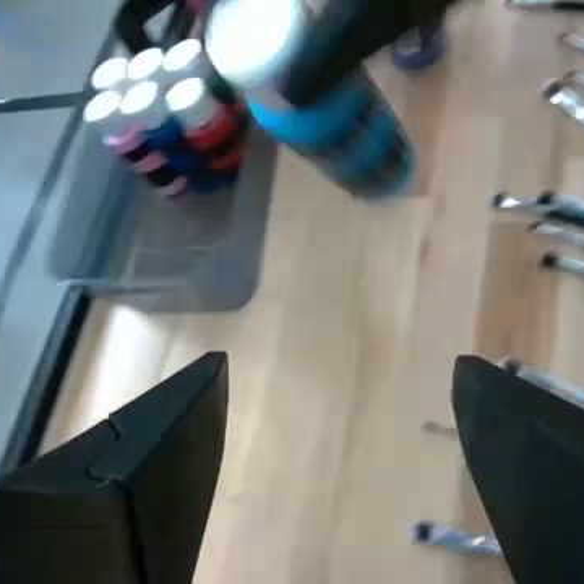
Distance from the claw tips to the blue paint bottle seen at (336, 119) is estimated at 3 inches.
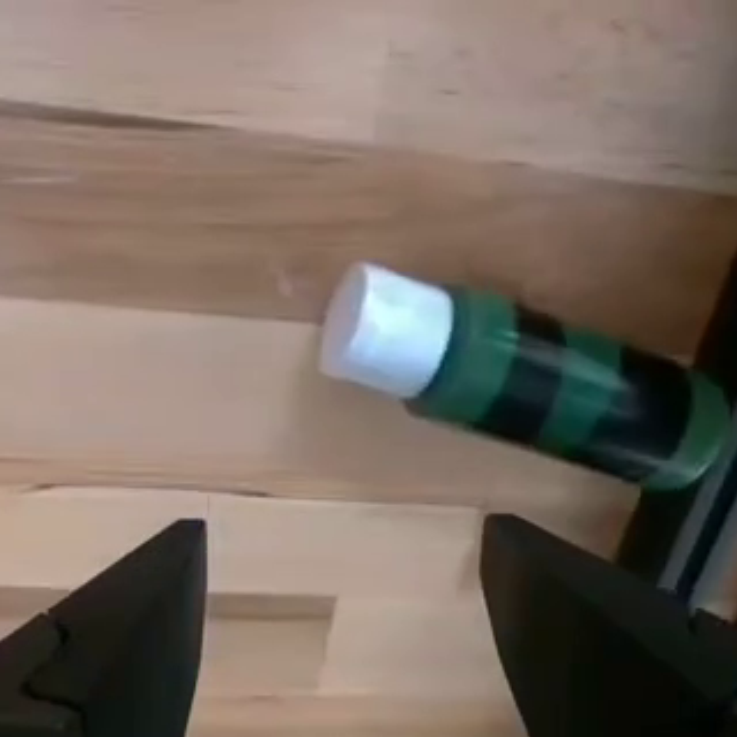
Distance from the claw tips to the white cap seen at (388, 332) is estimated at 3 inches.
